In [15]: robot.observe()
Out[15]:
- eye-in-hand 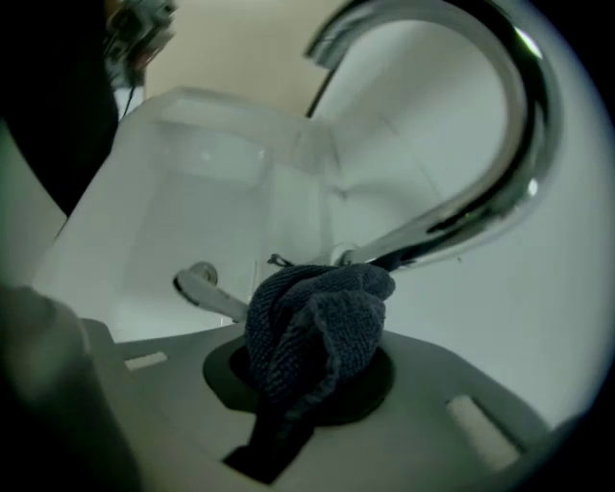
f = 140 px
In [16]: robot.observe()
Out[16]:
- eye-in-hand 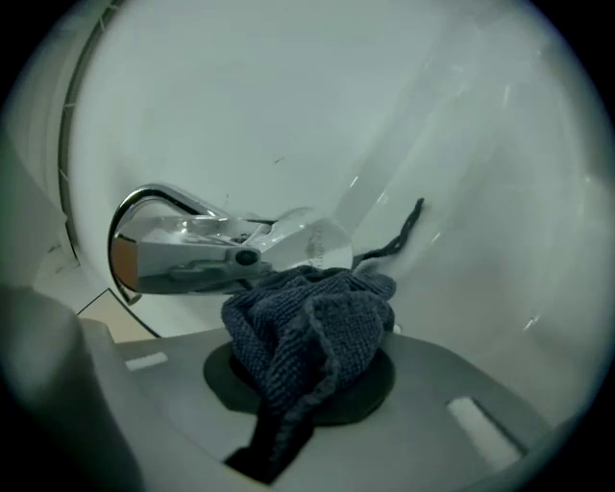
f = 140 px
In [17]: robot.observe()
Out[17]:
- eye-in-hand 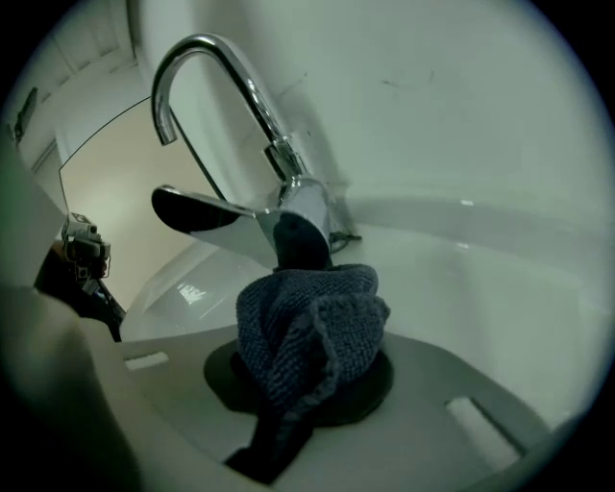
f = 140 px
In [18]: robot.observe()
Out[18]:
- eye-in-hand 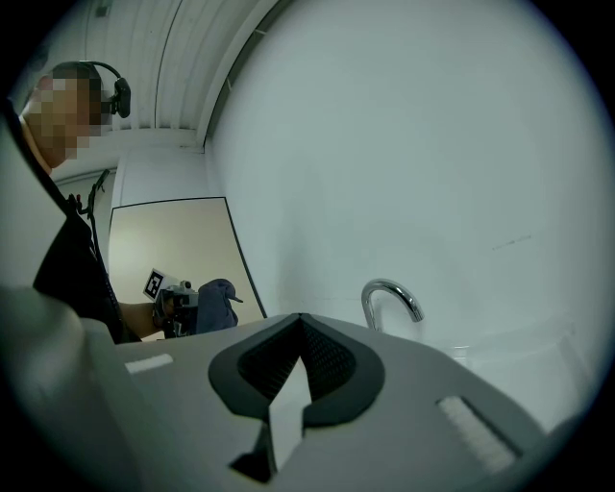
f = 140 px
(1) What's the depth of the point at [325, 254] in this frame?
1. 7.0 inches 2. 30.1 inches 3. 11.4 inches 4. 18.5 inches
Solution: 4
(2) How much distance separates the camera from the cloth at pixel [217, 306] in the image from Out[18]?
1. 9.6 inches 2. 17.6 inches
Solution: 1
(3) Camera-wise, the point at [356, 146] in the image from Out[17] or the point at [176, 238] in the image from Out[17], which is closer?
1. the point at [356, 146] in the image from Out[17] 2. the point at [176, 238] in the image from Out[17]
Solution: 1
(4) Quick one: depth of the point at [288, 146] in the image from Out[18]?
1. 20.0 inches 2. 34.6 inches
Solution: 1
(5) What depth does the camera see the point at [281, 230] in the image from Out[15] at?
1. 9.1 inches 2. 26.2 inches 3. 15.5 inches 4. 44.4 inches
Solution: 1
